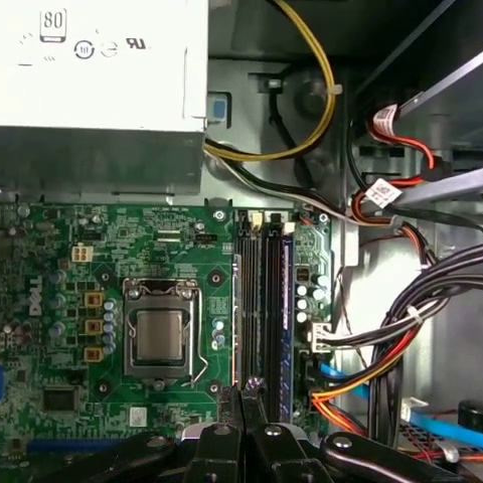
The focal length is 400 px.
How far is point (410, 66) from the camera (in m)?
0.213
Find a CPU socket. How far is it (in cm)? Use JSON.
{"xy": [161, 307], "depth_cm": 26.6}
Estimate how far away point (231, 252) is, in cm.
27.6
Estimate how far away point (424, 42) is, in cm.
20.0
